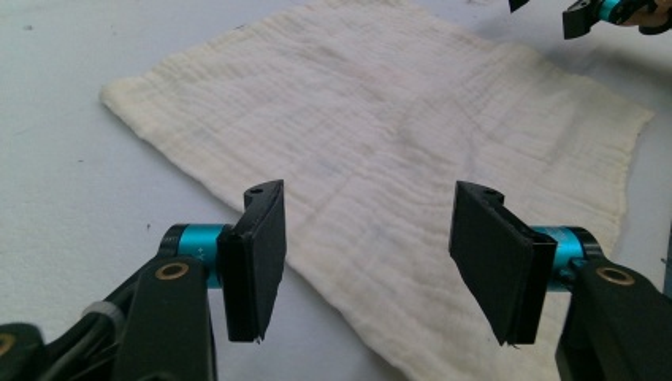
closest between the cloth near [397, 135] and pixel [133, 243]: pixel [133, 243]
viewer distance to pixel [335, 240] (cm): 15.9
pixel [111, 329] depth (from camera) (cm): 6.1
distance camera to pixel [466, 62] (cm): 29.8
front-most of pixel [246, 234], pixel [213, 181]: pixel [246, 234]
